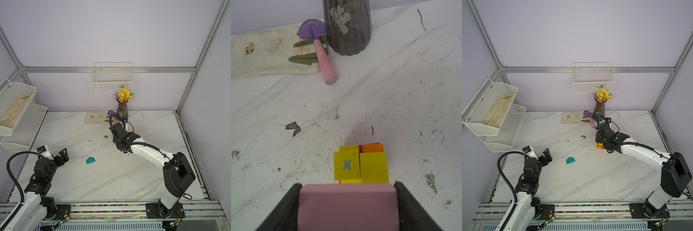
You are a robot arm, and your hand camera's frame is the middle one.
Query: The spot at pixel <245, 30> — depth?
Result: 0.386m
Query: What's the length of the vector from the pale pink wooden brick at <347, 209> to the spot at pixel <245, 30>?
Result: 0.497m
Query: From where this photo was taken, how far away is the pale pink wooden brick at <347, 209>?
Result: 0.085m
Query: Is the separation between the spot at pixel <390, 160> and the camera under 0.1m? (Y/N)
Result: N
